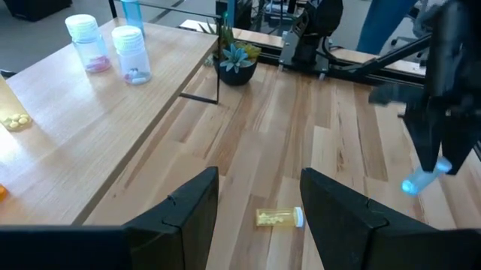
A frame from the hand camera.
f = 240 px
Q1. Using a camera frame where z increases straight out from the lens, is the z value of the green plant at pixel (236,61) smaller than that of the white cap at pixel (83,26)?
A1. no

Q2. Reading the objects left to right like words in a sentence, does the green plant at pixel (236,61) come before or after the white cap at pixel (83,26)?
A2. after

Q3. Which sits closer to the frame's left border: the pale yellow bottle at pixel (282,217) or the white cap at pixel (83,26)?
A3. the white cap

